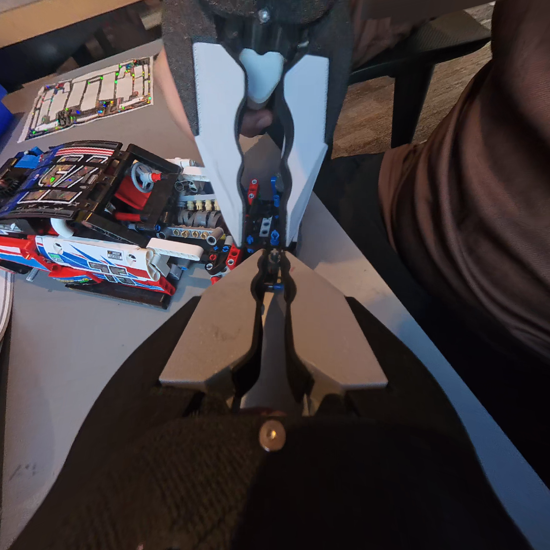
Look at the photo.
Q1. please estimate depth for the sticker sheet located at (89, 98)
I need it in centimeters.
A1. Maybe 36.0 cm.

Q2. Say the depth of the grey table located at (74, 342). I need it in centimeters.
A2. Roughly 18.6 cm.

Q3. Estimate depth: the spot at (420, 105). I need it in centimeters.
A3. Approximately 38.5 cm.

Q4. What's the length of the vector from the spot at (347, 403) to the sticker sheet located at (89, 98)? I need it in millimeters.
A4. About 529 mm.

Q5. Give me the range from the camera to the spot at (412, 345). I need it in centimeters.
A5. That's 15.5 cm.

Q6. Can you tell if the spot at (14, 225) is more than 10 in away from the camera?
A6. No.

